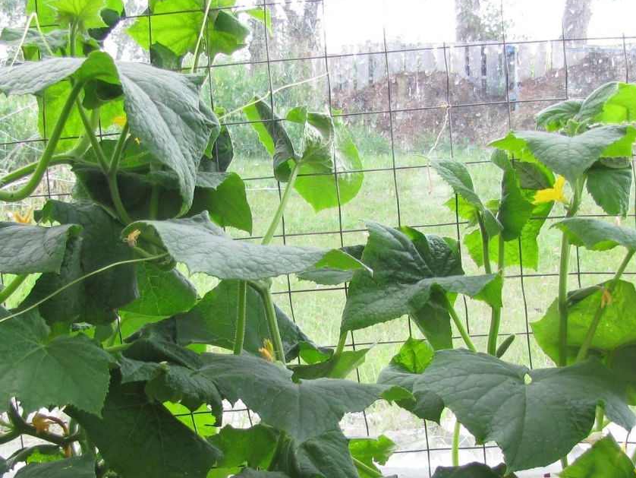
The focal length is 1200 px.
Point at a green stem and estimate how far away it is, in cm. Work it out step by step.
Location: (565, 277)
Edges: (559, 365), (577, 178)
Span in the image = sqrt((577 - 559)^2 + (365 - 178)^2) = 188 px
Physical span: about 18.3 cm
Distance from the camera = focal length * physical span / span in the image = 1200 * 18.3 / 188 = 116.8 cm
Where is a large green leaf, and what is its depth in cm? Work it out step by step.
Location: (525, 403)
Edges: (414, 386), (634, 421)
Span in the image = sqrt((634 - 414)^2 + (421 - 386)^2) = 223 px
Physical span: about 19.1 cm
Distance from the camera = focal length * physical span / span in the image = 1200 * 19.1 / 223 = 102.8 cm
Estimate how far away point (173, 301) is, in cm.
121.3
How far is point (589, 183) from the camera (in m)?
1.169
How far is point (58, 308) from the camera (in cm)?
108.0
